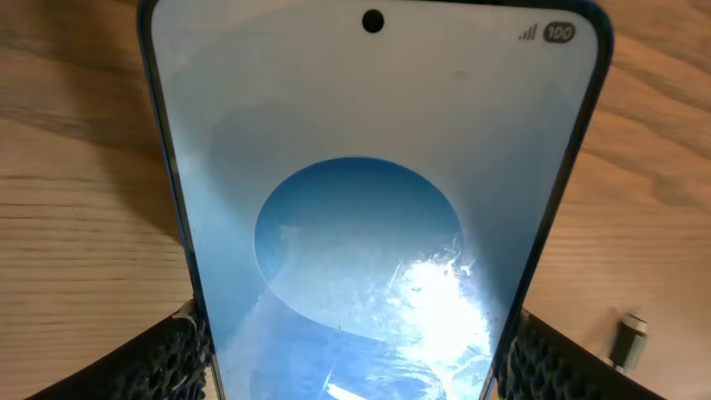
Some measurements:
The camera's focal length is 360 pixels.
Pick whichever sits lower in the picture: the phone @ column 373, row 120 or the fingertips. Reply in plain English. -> The fingertips are lower in the picture.
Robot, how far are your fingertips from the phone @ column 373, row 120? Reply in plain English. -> Measured from the fingertips, the phone @ column 373, row 120 is 6 cm away.
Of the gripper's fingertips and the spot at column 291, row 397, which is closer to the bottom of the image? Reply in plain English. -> The spot at column 291, row 397 is nearer the bottom of the image than the gripper's fingertips.
